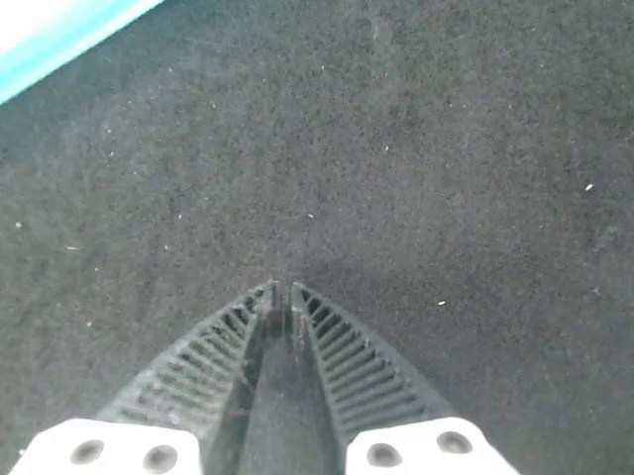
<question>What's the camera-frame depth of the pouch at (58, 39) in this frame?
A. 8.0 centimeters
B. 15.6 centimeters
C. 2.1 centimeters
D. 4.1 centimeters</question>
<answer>B</answer>
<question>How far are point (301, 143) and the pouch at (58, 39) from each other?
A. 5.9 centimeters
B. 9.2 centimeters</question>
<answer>B</answer>
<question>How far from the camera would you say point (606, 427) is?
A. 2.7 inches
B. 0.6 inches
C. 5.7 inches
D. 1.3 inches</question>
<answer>C</answer>
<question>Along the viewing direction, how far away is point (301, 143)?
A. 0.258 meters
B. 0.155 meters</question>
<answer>B</answer>
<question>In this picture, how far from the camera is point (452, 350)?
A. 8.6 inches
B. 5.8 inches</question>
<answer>B</answer>
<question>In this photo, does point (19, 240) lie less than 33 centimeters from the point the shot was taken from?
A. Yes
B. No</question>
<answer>A</answer>
